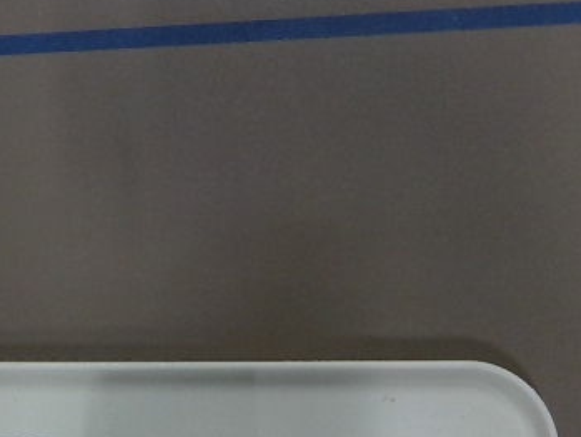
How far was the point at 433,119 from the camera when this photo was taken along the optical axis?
13.97 inches

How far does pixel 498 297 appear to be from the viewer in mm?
352

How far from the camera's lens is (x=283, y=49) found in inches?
14.05

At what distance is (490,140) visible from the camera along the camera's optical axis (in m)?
0.354

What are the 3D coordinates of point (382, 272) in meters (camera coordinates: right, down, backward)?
(0.040, 0.024, -0.353)

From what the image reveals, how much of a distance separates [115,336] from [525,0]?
0.241 meters

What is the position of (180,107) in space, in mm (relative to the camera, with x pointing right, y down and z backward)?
(-52, -52, -356)

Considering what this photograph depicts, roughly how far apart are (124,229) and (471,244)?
0.157 m

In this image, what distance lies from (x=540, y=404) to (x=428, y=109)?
0.133m

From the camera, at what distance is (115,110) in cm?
35.7

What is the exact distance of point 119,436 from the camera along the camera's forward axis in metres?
0.349

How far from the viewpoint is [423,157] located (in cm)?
35.4

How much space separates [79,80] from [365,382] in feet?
0.629

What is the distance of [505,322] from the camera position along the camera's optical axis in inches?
13.84

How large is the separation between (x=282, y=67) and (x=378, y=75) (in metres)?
0.044

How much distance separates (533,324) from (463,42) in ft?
0.420

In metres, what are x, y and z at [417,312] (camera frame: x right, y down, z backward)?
(0.055, 0.041, -0.352)

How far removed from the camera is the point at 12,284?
0.354m
